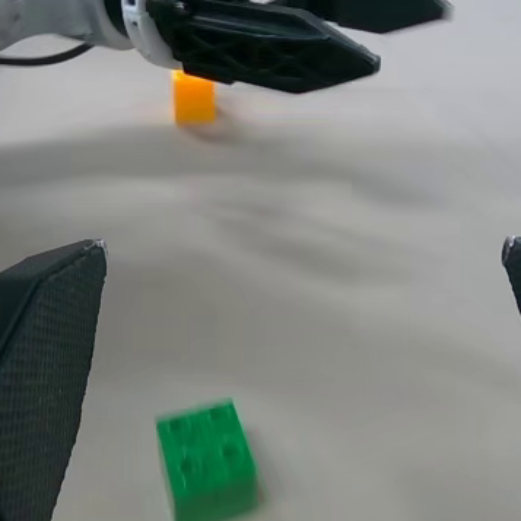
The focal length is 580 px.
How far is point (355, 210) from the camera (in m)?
0.362
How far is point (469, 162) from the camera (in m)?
0.411
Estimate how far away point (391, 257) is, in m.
0.329
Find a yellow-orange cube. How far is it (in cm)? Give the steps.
Pixel: (196, 97)
Opposite edges: (172, 101), (216, 99)
Apparent size = sqrt((216 - 172)^2 + (101 - 99)^2) = 44 px
Real size: about 3.2 cm
Distance from the camera = focal length * real size / apparent size = 580 * 3.2 / 44 = 42.2 cm
